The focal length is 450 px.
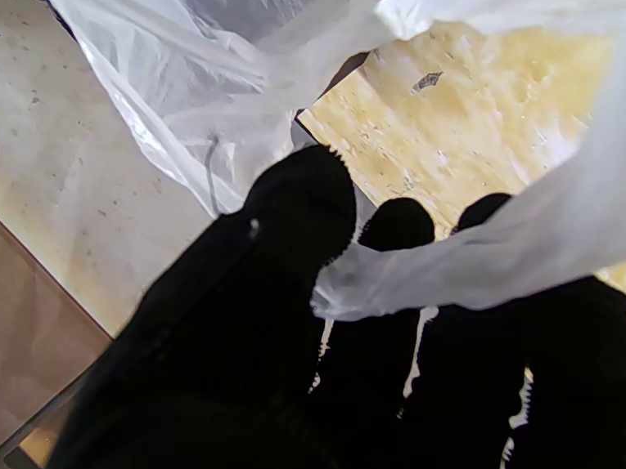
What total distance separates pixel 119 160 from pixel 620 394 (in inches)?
20.34

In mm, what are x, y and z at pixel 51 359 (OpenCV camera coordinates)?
(-268, 128, 441)

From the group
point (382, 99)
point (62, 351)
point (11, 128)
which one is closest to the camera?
point (382, 99)

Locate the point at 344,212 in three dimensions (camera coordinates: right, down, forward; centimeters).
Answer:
(0.6, -0.4, 8.5)

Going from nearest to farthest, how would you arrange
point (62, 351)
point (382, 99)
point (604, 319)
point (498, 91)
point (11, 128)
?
point (604, 319), point (498, 91), point (382, 99), point (62, 351), point (11, 128)

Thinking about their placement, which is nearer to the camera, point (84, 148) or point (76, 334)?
point (76, 334)

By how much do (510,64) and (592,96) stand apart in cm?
4.3

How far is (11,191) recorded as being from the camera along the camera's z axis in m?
0.473

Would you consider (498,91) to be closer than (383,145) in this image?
Yes

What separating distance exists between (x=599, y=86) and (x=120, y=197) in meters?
0.451

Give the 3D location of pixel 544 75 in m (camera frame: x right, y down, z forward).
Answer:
(0.111, -0.076, 0.222)

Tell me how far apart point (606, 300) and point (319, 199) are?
6.5 cm

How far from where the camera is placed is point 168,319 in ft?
0.213

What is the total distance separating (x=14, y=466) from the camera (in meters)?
0.409

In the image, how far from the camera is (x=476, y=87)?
0.264 m

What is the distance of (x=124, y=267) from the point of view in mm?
480

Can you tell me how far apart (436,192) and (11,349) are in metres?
0.438

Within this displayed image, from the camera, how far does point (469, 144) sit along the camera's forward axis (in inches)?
12.04

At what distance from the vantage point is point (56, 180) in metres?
0.486

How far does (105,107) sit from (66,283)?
208mm

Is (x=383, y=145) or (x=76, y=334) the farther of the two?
(x=76, y=334)

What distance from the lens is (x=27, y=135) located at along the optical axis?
0.492 meters

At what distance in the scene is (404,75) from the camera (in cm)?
30.9
